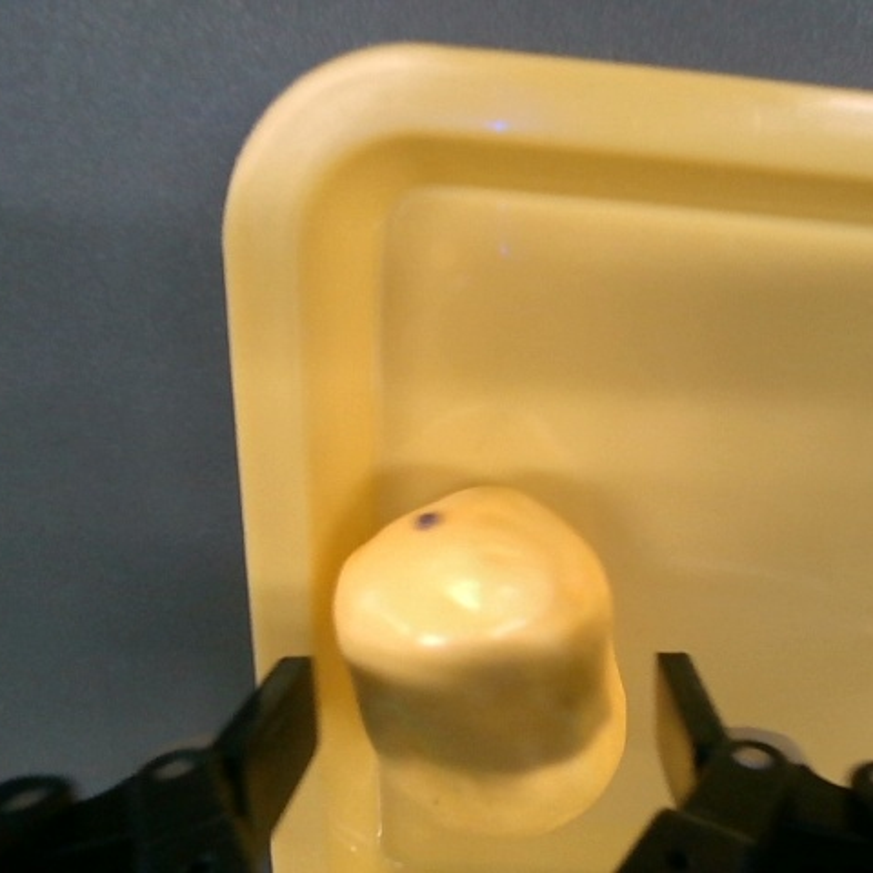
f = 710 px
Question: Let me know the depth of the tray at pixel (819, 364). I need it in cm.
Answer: 17.2 cm

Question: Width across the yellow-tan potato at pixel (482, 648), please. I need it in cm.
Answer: 5.9 cm

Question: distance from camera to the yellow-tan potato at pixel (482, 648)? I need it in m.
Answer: 0.144 m

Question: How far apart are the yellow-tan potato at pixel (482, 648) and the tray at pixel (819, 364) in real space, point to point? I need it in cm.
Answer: 10.5 cm

